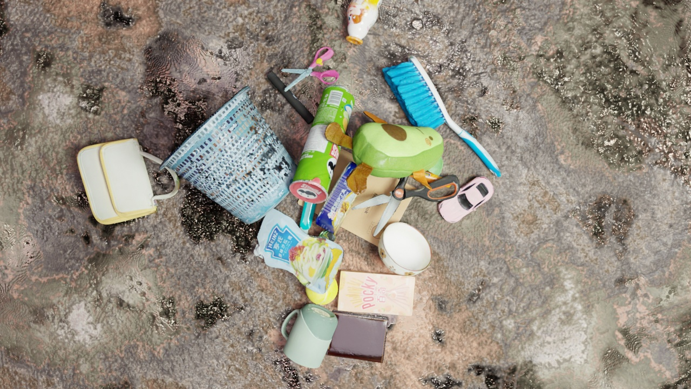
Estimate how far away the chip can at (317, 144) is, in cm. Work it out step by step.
Opposite edges: (343, 87), (303, 201)
Physical size parallel to the image plane ≈ 23.1 cm
Apparent size = √((343 - 303)² + (201 - 87)²) = 121 px
Focal length ≈ 500 px
Distance from the camera = focal length · physical size / apparent size = 500 · 23.1 / 121 = 95.5 cm
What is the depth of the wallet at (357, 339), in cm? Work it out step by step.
Opposite edges: (334, 332), (385, 340)
Physical size parallel to the image plane ≈ 11.0 cm
Apparent size = √((385 - 334)² + (340 - 332)²) = 52 px
Distance from the camera = focal length · physical size / apparent size = 500 · 11.0 / 52 = 105.8 cm
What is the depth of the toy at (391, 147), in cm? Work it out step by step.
Opposite edges: (326, 138), (443, 139)
Physical size parallel to the image plane ≈ 21.8 cm
Apparent size = √((443 - 326)² + (139 - 138)²) = 117 px
Distance from the camera = focal length · physical size / apparent size = 500 · 21.8 / 117 = 93.2 cm
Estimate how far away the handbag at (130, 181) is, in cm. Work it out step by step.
Opposite edges: (86, 195), (174, 171)
Physical size parallel to the image plane ≈ 18.7 cm
Apparent size = √((174 - 86)² + (195 - 171)²) = 91 px
Distance from the camera = focal length · physical size / apparent size = 500 · 18.7 / 91 = 102.7 cm
